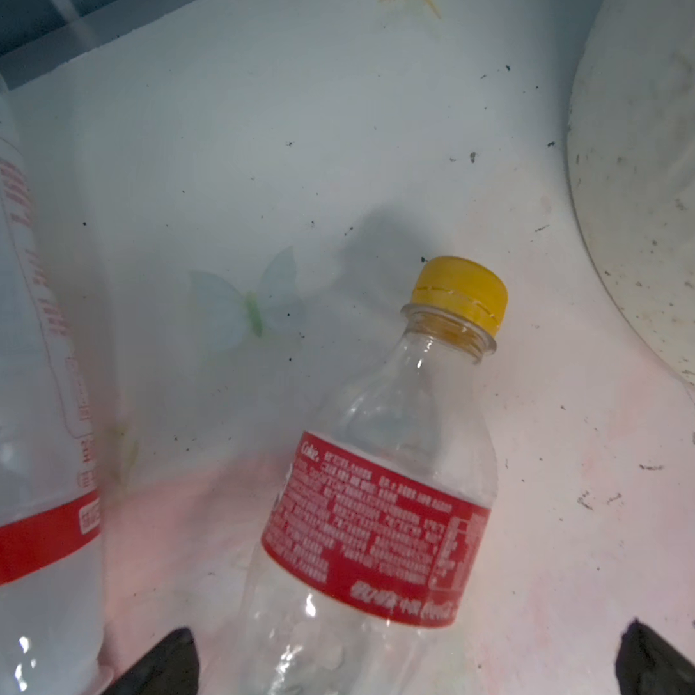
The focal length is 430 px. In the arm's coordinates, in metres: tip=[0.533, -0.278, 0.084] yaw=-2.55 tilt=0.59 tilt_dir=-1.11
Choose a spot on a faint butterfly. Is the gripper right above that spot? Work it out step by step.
Faint butterfly: pixel (247, 302)
Spot straight below the gripper: (404, 614)
Gap right in the image ≈ -0.056 m
Gap up in the image ≈ 0.088 m
Image right, in the arm's axes = (cos(yaw), sin(yaw)) = (cos(-2.55), sin(-2.55)) = (-0.830, -0.558)
Image up, in the arm's axes = (-sin(yaw), cos(yaw)) = (0.558, -0.830)
Move = gap right * image right + gap up * image up = -0.056 * (-0.830, -0.558) + 0.088 * (0.558, -0.830) = (0.096, -0.042) m
Target = tip + move = (0.533, -0.278) + (0.096, -0.042) = (0.629, -0.320) m
Length of the move = sqrt(0.096^2 + (-0.042)^2) = 0.105 m
Lined up (within 0.02 m)? 0.105 >= 0.02, so no
